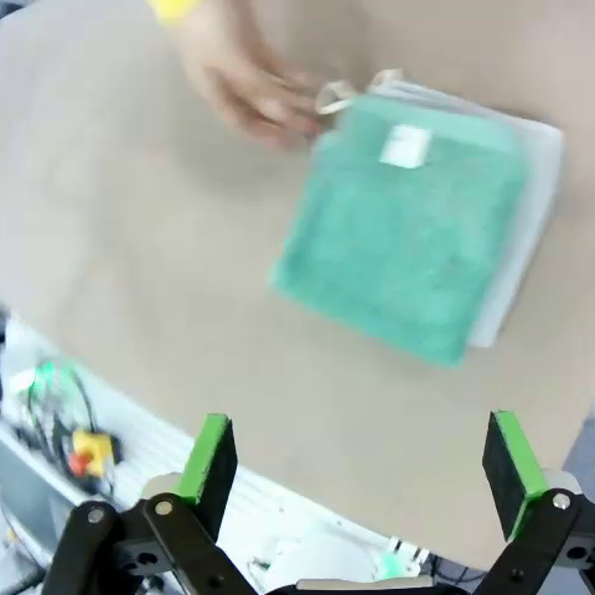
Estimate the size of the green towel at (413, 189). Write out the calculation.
Actual size ≈ 18.0 cm
Opposite edges: (367, 331), (439, 111)
Size in pixels = √((439 − 367)² + (331 − 111)²) = 231 px
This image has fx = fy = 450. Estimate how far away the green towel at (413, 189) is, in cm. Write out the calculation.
Distance from the camera = focal length × actual size ÷ size in pixels = 450 × 18.0 ÷ 231 = 35.1 cm
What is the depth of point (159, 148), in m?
0.48
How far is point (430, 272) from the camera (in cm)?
33.0
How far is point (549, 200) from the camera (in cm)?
32.7
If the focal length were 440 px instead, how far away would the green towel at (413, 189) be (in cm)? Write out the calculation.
Distance from the camera = focal length × actual size ÷ size in pixels = 440 × 18.0 ÷ 231 = 34.3 cm
